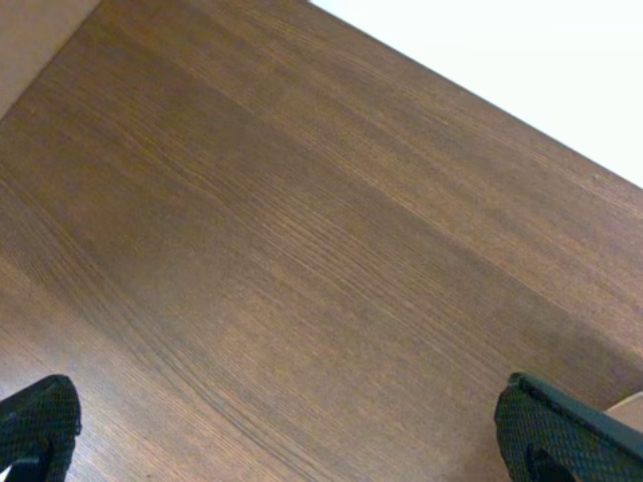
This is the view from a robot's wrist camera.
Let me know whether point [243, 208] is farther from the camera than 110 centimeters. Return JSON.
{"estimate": false}

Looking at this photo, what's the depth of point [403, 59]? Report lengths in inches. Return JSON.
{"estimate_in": 19.0}

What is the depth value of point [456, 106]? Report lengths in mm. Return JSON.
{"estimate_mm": 471}

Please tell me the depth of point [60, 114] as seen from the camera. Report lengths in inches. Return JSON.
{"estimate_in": 18.6}

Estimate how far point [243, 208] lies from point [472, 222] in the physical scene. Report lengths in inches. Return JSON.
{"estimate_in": 9.2}

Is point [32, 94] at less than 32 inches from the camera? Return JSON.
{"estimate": true}

